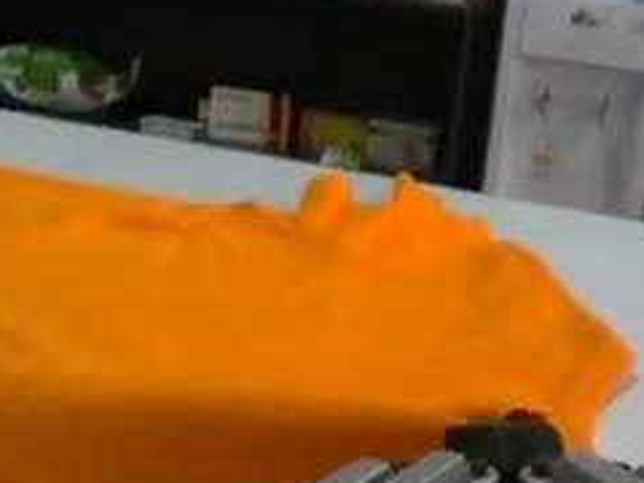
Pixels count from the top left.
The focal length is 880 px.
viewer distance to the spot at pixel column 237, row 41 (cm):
209.7
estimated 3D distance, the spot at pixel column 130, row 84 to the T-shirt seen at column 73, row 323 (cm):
182.5
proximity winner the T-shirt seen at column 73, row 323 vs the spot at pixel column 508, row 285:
T-shirt seen at column 73, row 323
